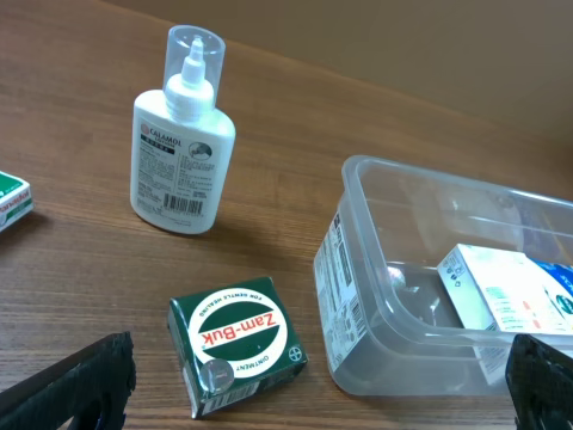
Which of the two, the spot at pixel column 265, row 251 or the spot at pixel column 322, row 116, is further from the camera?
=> the spot at pixel column 322, row 116
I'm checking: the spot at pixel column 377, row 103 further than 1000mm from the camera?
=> no
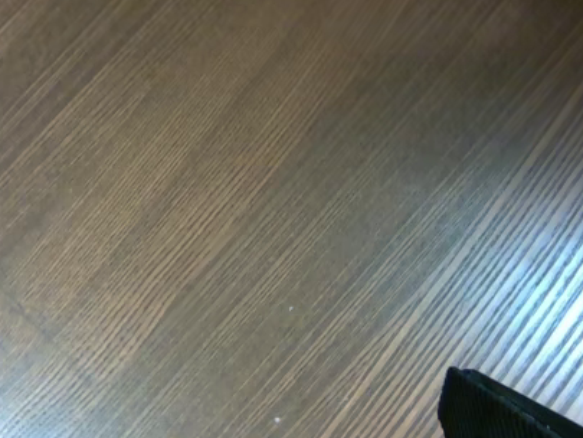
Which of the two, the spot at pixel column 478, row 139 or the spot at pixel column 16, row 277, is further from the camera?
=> the spot at pixel column 478, row 139
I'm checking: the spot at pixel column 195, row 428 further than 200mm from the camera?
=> yes
